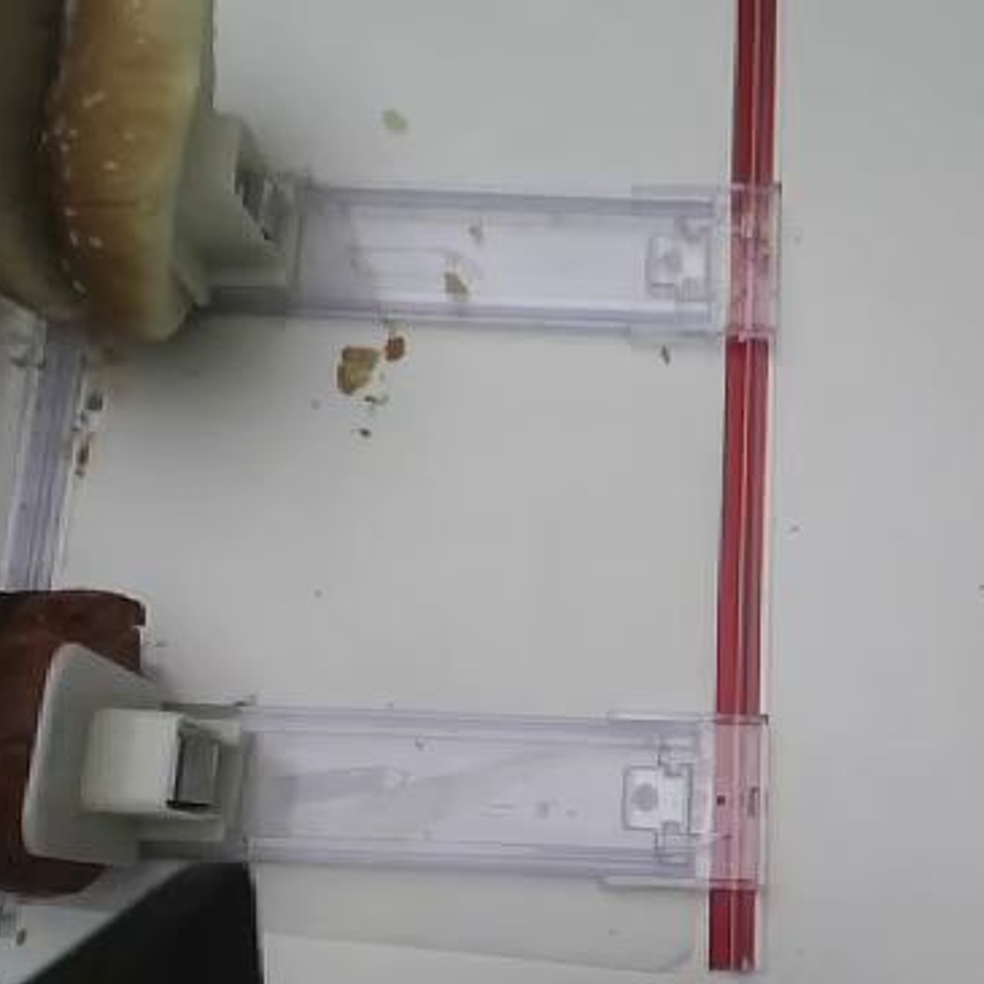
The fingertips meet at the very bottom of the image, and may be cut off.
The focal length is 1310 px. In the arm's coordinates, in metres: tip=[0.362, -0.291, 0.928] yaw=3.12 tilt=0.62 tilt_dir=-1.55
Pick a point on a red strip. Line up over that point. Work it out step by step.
Red strip: at (756, 52)
Spot straight below the gripper: (695, 947)
Offset right in the image ≈ 0.014 m
Offset up in the image ≈ 0.223 m
Image right, in the arm's axes = (cos(yaw), sin(yaw)) = (cos(3.12), sin(3.12)) = (-1.000, 0.022)
Image up, in the arm's axes = (-sin(yaw), cos(yaw)) = (-0.022, -1.000)
Move = offset right * image right + offset up * image up = 0.014 * (-1.000, 0.022) + 0.223 * (-0.022, -1.000) = (-0.019, -0.223) m
New position = tip + move = (0.362, -0.291) + (-0.019, -0.223) = (0.343, -0.514) m
Length of the move = sqrt((-0.019)^2 + (-0.223)^2) = 0.224 m
Lined up already (within 0.02 m)? 0.224 >= 0.02, so no
